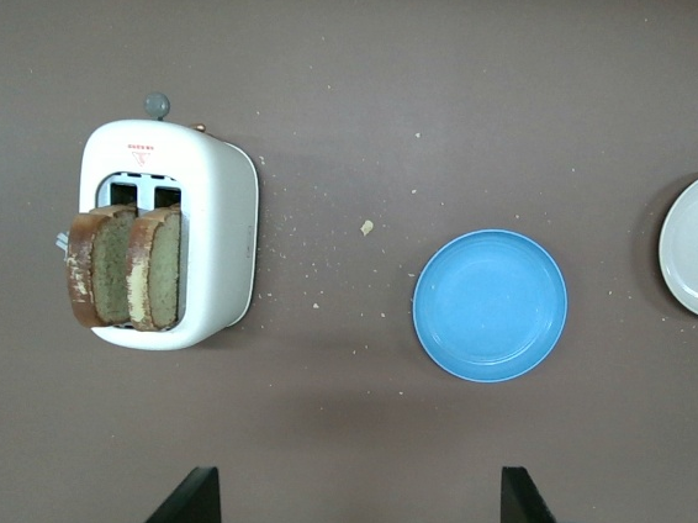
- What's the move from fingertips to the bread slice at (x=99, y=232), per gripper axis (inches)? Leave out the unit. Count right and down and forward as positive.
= (-9.1, -3.7, 9.2)
